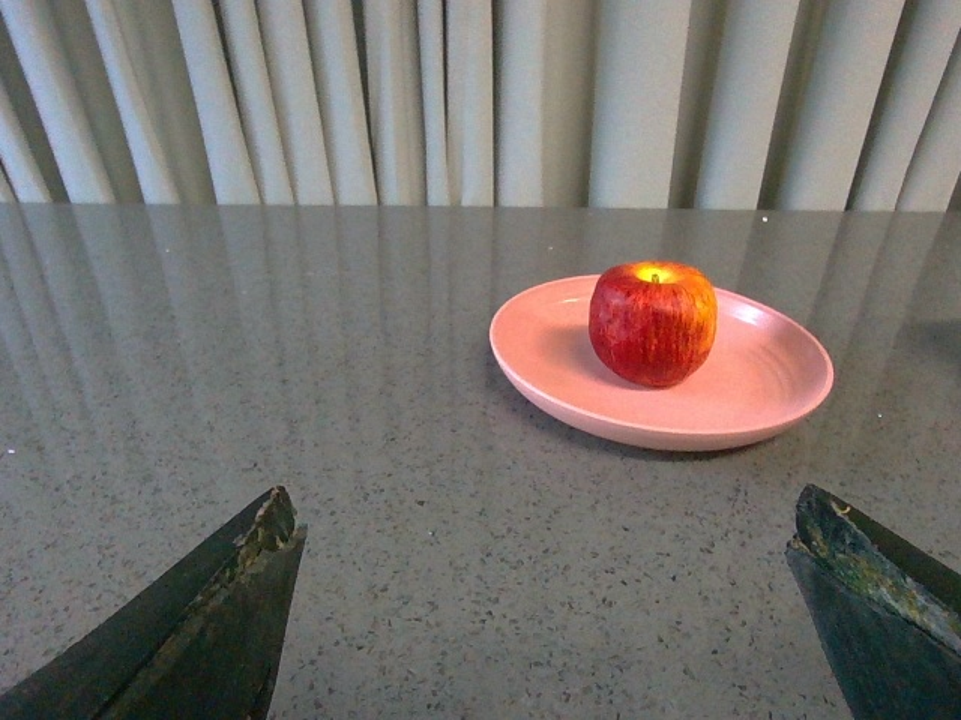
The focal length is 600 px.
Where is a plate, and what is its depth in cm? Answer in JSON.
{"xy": [766, 375], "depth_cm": 35.5}
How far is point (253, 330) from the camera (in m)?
0.423
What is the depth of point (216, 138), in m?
0.677
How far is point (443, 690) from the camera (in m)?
0.194
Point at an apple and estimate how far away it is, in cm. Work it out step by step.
Position in the image: (652, 323)
Endpoints: (589, 324), (715, 324)
Span in the image = 715 - 589 = 126 px
Real span ≈ 6.7 cm
Distance from the camera = focal length × real span / span in the image = 600 × 6.7 / 126 = 31.9 cm
